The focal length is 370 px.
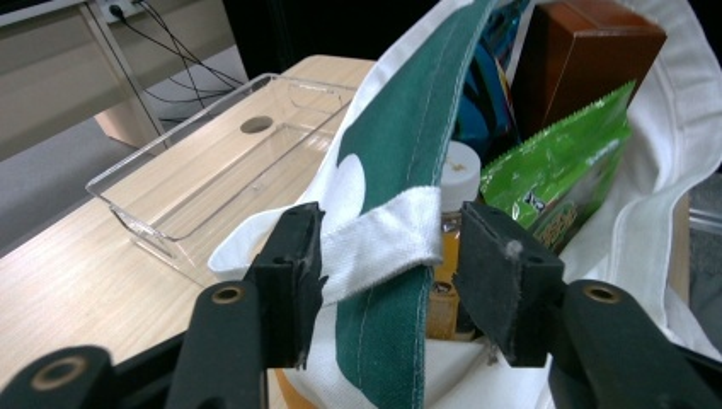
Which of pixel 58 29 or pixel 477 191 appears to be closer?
pixel 477 191

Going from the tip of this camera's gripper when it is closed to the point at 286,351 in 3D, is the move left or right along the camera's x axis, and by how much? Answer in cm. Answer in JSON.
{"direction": "left", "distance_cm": 2.5}

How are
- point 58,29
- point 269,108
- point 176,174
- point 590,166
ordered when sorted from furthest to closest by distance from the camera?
point 58,29 → point 269,108 → point 176,174 → point 590,166

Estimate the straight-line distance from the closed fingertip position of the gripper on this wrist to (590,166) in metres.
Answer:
0.156

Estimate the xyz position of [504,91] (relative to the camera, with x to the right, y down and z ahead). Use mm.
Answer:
(84, -67, 217)

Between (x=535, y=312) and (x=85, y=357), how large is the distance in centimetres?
7.5

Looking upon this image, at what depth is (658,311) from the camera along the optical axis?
0.173 m

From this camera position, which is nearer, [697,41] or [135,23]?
[697,41]

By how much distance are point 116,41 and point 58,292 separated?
1.349 metres

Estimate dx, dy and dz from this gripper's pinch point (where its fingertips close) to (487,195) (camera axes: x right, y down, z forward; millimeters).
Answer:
(54, -12, 74)

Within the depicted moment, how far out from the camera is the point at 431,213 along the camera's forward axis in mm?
94

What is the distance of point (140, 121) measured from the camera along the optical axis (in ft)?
5.130

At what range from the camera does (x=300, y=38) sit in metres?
1.390

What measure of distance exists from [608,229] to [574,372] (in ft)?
0.763

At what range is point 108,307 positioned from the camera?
33.2cm

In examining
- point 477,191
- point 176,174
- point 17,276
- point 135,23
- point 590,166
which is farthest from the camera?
point 135,23

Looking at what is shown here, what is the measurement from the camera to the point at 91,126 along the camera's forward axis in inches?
77.58

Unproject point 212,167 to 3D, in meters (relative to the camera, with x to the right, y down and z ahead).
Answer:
(-0.193, -0.048, 0.477)

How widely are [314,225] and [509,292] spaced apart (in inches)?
1.84

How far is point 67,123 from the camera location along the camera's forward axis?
1.290 m

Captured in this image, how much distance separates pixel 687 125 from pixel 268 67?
1.438 metres

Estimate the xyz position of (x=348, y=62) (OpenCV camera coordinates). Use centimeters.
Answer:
(-2.5, -26.0, 67.3)

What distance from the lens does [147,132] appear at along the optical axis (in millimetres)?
1607

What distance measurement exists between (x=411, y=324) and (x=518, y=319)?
4.6cm

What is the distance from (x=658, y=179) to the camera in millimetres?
243

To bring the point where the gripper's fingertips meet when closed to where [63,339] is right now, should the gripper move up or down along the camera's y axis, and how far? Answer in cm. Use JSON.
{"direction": "down", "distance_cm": 10.7}

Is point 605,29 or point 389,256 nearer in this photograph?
point 389,256
